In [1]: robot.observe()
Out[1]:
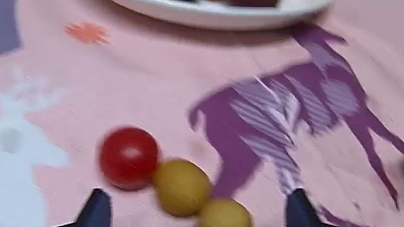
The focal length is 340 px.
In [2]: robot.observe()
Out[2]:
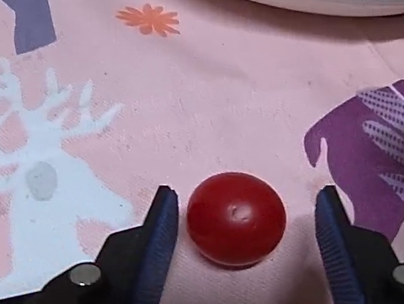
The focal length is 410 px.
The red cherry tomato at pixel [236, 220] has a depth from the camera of 5 inches.
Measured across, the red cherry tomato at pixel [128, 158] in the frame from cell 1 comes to 1 inch.
